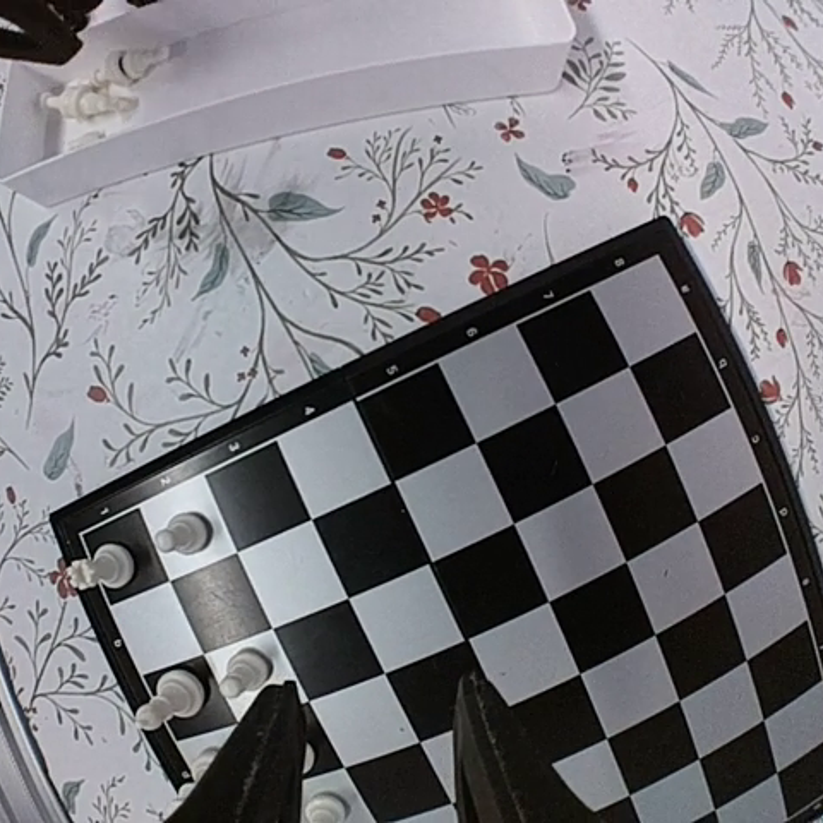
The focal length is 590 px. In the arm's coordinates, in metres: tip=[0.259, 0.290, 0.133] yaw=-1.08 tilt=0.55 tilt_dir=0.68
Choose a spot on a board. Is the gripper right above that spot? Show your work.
Board: pixel (539, 492)
Spot straight below the gripper: (410, 585)
Offset right in the picture ≈ 0.046 m
Offset up in the picture ≈ 0.031 m
Picture right, in the arm's axes = (cos(yaw), sin(yaw)) = (cos(-1.08), sin(-1.08)) = (0.471, -0.882)
Picture up, in the arm's axes = (-sin(yaw), cos(yaw)) = (0.882, 0.471)
Move = offset right × picture right + offset up × picture up = 0.046 × (0.471, -0.882) + 0.031 × (0.882, 0.471) = (0.049, -0.026) m
Target = tip + move = (0.259, 0.290) + (0.049, -0.026) = (0.308, 0.264) m
Distance to move = √(0.049² + (-0.026)²) = 0.055 m
Lined up (within 0.02 m)? 0.055 ≥ 0.02, so no
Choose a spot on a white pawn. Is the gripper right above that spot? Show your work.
White pawn: pixel (249, 667)
Spot straight below the gripper: (410, 585)
Offset right in the picture ≈ -0.062 m
Offset up in the picture ≈ -0.034 m
Picture right, in the arm's axes = (cos(yaw), sin(yaw)) = (cos(-1.08), sin(-1.08)) = (0.471, -0.882)
Picture up, in the arm's axes = (-sin(yaw), cos(yaw)) = (0.882, 0.471)
Move = offset right × picture right + offset up × picture up = -0.062 × (0.471, -0.882) + (-0.034) × (0.882, 0.471) = (-0.059, 0.039) m
Target = tip + move = (0.259, 0.290) + (-0.059, 0.039) = (0.200, 0.329) m
Distance to move = √((-0.059)² + 0.039²) = 0.071 m
Lined up (within 0.02 m)? 0.071 ≥ 0.02, so no
